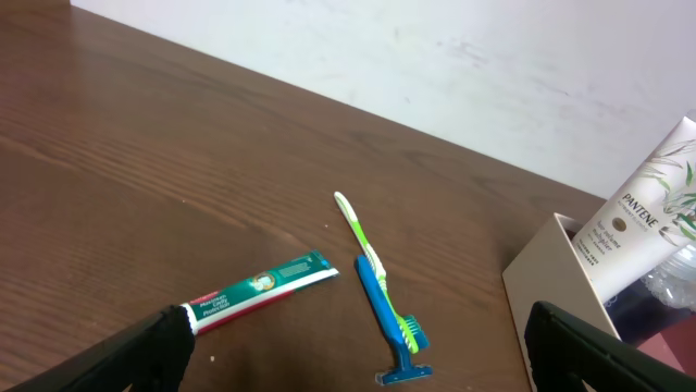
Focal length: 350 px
whats closer to the camera the spot at <156, 307> or the spot at <525, 292>

The spot at <156, 307>

whats closer to the camera the spot at <551, 323> or the spot at <98, 301>

The spot at <551, 323>

whats closer to the camera the spot at <81, 246> or the spot at <46, 304>

The spot at <46, 304>

Please give distance of the spot at <156, 307> from the spot at <46, 304>. Use millimeters.

Roughly 63 millimeters

What's the distance to the spot at <175, 334> from the camera position? Use millimeters.

Roughly 88 millimeters

